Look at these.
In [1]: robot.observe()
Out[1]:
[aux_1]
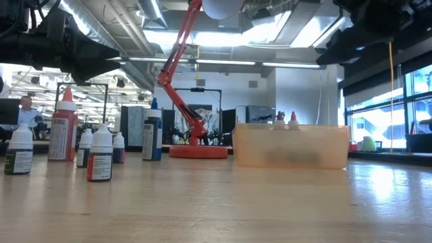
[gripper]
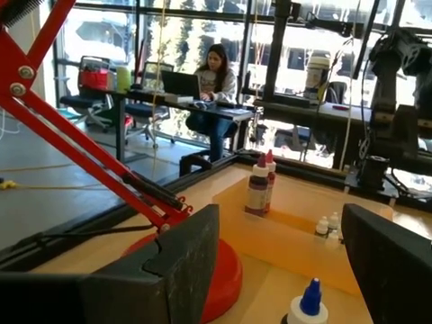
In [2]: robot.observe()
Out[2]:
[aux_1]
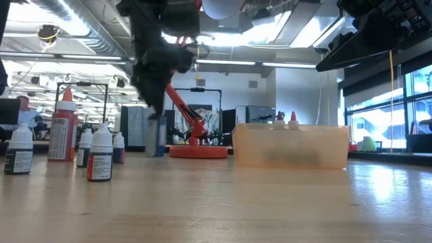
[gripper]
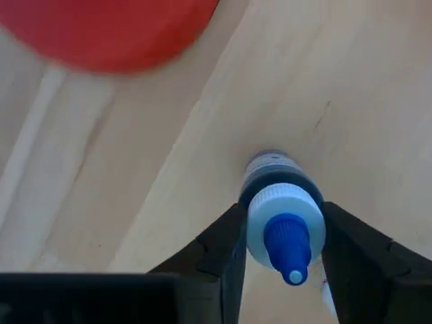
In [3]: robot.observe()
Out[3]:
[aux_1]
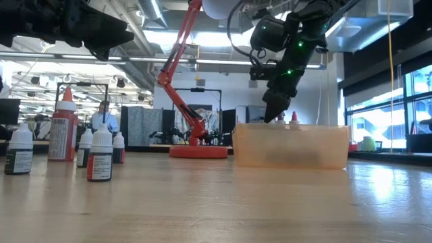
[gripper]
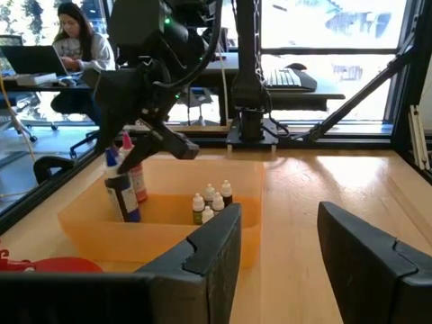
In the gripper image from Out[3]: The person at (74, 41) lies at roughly 2.58m from the camera.
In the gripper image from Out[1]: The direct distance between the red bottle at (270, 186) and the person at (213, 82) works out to 2.53m.
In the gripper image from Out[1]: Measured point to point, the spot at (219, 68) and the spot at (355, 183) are 2.39m apart.
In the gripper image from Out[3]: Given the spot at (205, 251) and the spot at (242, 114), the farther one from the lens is the spot at (242, 114).
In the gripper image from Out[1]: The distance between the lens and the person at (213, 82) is 2.91m.
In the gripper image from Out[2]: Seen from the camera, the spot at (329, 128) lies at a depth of 0.18m.
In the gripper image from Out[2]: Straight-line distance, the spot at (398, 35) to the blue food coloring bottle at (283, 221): 0.16m.
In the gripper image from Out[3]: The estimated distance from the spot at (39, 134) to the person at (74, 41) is 1.35m.
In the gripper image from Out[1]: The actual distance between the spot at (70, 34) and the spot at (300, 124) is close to 4.10m.
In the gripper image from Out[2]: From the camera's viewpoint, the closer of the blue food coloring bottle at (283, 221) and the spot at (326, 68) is the blue food coloring bottle at (283, 221).
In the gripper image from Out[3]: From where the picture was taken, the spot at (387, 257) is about 0.06m away.
